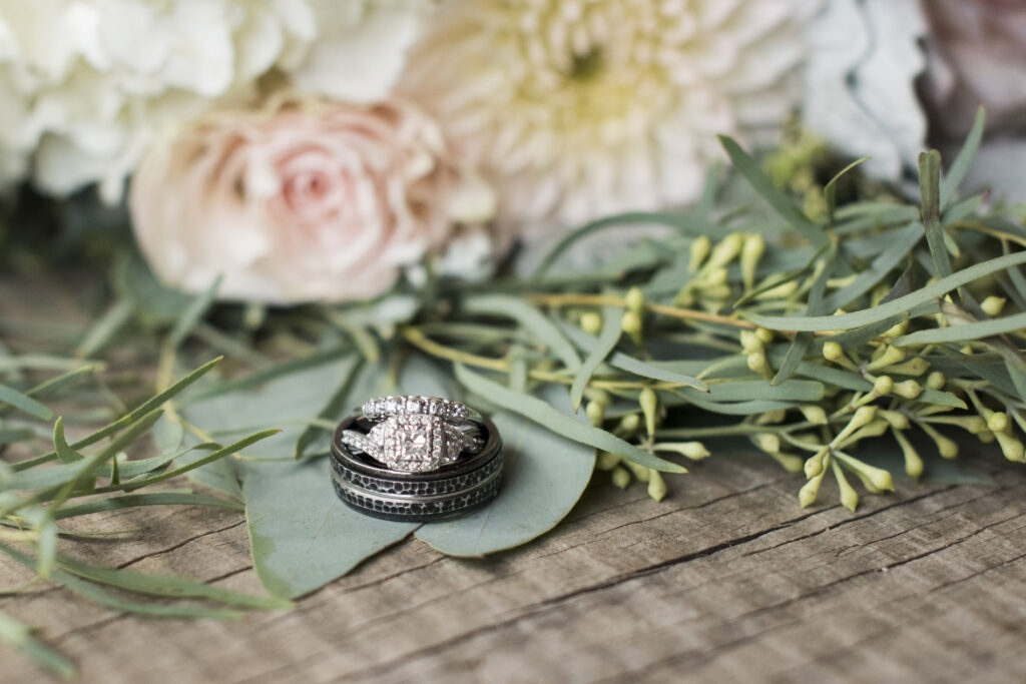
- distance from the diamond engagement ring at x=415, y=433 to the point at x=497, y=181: 7.3 cm
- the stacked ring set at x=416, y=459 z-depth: 16.8 cm
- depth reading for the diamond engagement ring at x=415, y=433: 16.9 cm
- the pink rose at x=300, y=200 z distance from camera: 21.6 cm
